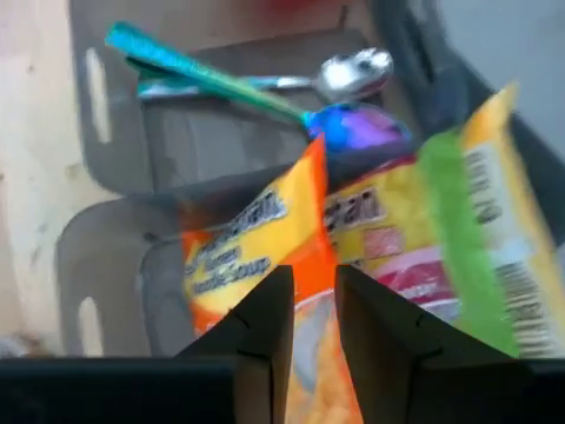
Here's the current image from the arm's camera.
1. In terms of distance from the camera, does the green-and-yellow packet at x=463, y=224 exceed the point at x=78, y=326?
Nope
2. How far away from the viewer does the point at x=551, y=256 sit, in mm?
126mm
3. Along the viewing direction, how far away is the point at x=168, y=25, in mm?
276mm
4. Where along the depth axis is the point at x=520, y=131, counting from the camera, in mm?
667mm
